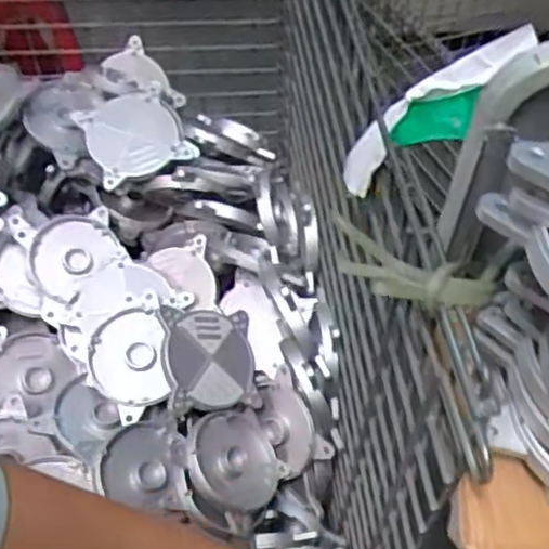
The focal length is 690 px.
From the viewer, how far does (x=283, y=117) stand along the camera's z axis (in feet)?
4.35

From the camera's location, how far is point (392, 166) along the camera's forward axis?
1.903 ft

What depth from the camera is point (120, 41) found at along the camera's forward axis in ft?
3.95

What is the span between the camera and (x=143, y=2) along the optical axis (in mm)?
1120

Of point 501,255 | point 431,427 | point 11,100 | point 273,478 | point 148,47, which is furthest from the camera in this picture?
point 148,47

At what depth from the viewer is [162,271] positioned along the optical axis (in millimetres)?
1033

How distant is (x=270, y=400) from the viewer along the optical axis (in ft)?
3.21

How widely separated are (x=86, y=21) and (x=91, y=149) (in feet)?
0.81

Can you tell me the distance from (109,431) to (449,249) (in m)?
0.57

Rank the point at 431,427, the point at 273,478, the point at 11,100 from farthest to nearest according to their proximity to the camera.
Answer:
the point at 11,100 > the point at 273,478 > the point at 431,427

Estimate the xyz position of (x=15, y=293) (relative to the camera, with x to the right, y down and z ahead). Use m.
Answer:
(-0.380, 0.029, 1.023)

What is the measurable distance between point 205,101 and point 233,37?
0.14m

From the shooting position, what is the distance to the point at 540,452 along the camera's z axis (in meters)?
0.44

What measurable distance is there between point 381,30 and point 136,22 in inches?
24.76

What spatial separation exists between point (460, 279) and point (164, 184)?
65.5 centimetres

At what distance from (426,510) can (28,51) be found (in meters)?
1.01

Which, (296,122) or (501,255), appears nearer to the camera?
(501,255)

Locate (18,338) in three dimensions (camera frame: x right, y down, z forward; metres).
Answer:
(-0.368, 0.093, 1.002)

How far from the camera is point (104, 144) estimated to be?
1055 millimetres

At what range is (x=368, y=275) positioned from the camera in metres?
0.47

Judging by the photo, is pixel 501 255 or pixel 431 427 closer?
pixel 501 255

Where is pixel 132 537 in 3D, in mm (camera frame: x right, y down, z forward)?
(-72, 133, 346)

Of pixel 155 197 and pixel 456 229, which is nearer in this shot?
pixel 456 229
